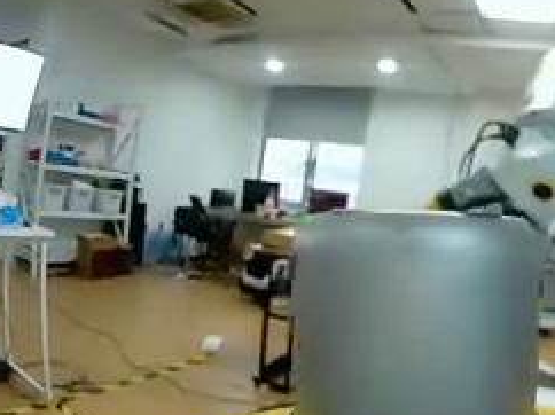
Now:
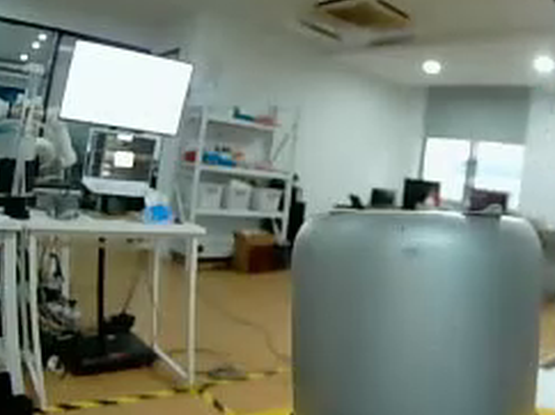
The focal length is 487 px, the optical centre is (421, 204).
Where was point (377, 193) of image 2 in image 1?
[216, 194]
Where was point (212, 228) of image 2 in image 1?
[58, 231]
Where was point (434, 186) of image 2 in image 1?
[274, 187]
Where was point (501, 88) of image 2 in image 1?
[342, 89]
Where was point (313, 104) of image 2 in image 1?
[155, 101]
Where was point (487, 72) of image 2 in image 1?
[330, 72]
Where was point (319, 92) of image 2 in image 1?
[163, 89]
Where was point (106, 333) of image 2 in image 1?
out of view
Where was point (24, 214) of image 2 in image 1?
out of view
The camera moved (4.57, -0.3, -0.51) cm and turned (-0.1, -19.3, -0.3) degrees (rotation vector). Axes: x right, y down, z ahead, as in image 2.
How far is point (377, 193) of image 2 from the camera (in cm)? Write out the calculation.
Match in image 1: (216, 194)
Lens distortion: too large to triangulate
Depth ≈ 602.3 cm
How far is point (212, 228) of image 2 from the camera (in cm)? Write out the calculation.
Match in image 1: (58, 231)
Lens distortion: too large to triangulate
Depth ≈ 452.4 cm
